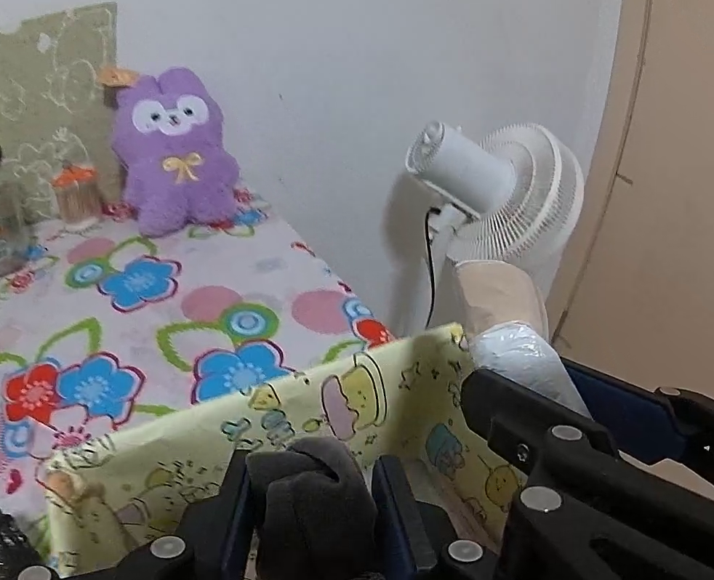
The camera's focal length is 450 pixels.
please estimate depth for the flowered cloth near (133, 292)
Roughly 377mm.
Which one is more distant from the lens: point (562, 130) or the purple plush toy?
Point (562, 130).
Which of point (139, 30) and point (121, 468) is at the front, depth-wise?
Point (121, 468).
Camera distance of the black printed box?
Not in view.
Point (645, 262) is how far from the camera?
Roughly 937mm.
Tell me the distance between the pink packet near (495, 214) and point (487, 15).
Not visible.
